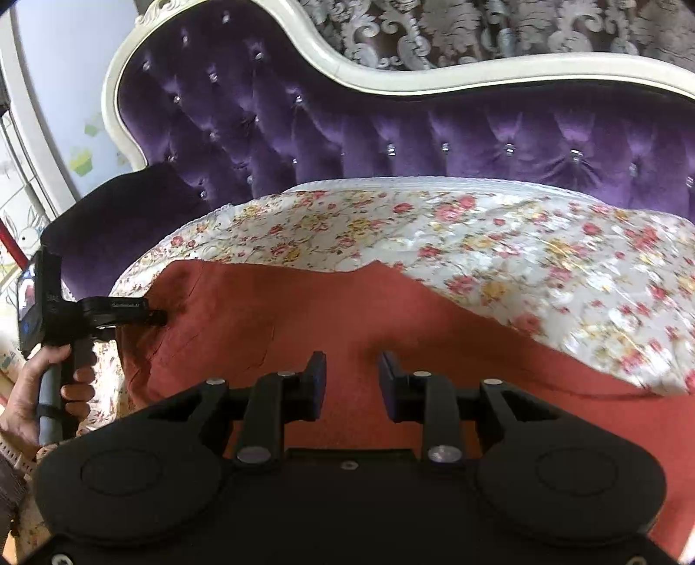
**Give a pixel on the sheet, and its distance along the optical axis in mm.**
[521, 244], 310 mm

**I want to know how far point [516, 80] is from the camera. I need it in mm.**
Approximately 334 mm

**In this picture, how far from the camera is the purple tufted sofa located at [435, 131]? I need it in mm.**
Approximately 432 mm

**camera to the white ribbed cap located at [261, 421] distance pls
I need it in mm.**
White ribbed cap not visible

